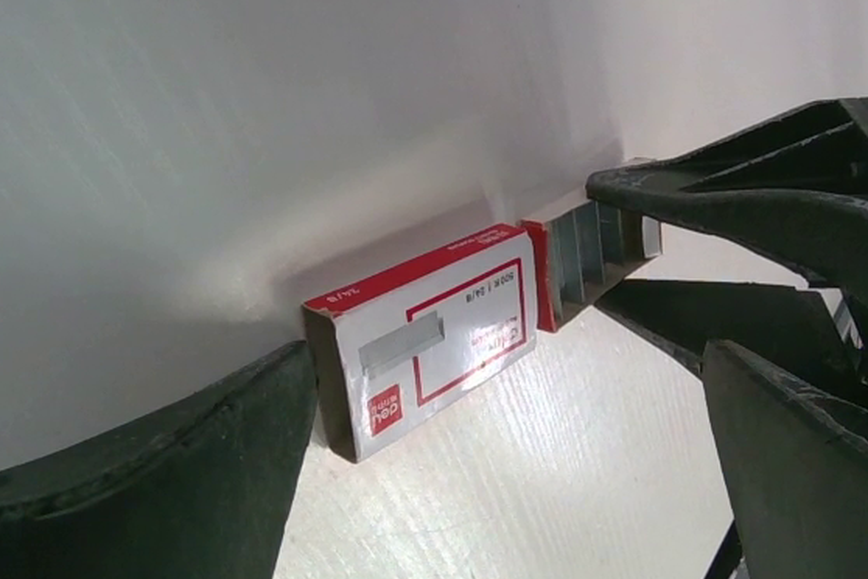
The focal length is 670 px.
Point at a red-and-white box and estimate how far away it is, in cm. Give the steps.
Position in the image: (416, 333)
Opposite edges: (398, 264), (453, 400)
Span in the image = √((453 - 398)² + (400 - 264)²) = 147 px
True span ≈ 3.9 cm
Distance = focal length · true span / span in the image = 670 · 3.9 / 147 = 17.8 cm
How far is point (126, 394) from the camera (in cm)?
12.4
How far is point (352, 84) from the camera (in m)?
0.152
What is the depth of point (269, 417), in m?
0.123
